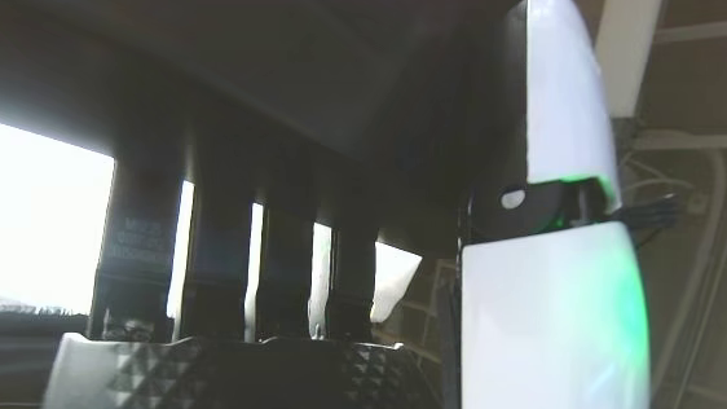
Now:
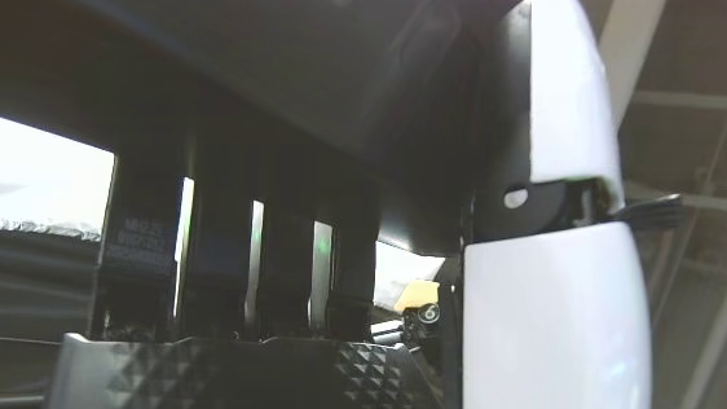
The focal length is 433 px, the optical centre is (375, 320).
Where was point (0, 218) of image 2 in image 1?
out of view
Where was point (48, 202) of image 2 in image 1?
out of view
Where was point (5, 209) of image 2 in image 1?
out of view
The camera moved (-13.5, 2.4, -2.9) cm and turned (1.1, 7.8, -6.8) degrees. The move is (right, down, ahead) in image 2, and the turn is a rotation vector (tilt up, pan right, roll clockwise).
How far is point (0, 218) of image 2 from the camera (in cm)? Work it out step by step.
In image 1: out of view, so can't triangulate
Estimated depth ≈ 27.5 cm
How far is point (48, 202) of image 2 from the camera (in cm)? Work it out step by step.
In image 1: out of view, so can't triangulate
Estimated depth ≈ 28.8 cm
